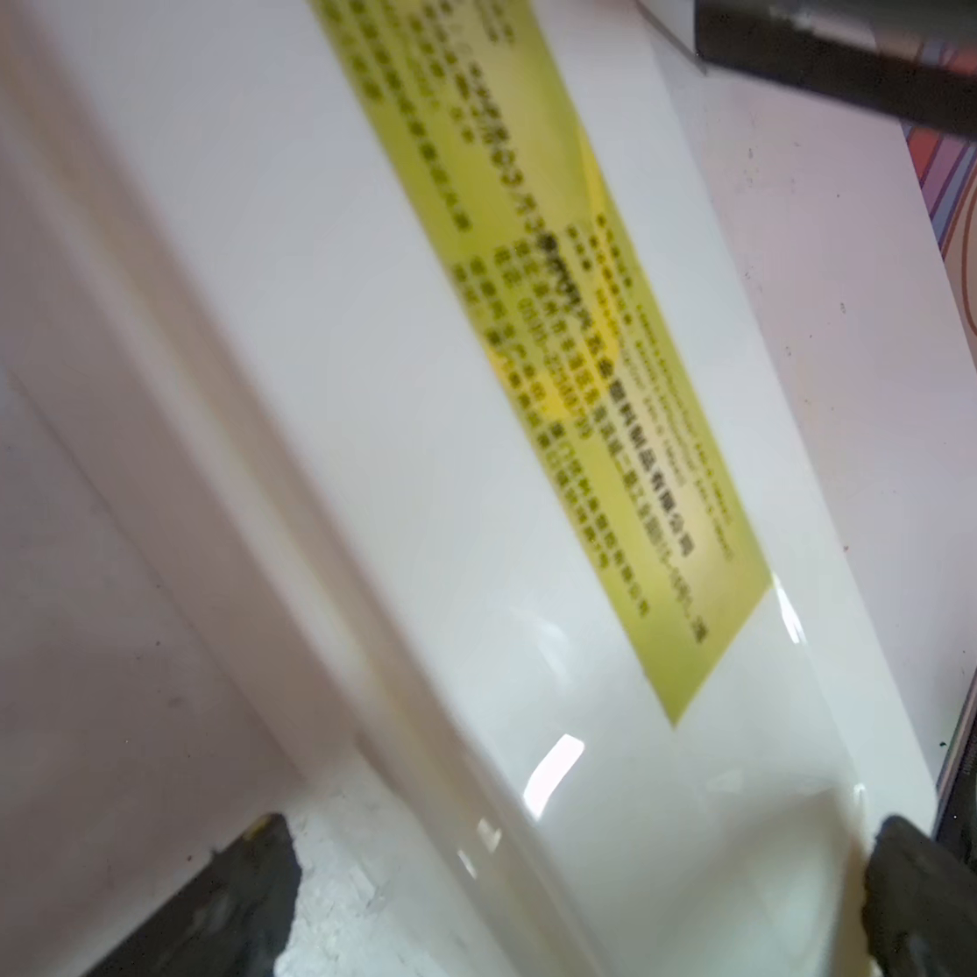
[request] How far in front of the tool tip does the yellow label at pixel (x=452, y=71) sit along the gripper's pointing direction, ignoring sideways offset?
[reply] 1.3 cm.
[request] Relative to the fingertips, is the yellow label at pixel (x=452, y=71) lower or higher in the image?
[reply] Higher.
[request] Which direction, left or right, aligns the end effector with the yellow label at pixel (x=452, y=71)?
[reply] Left.
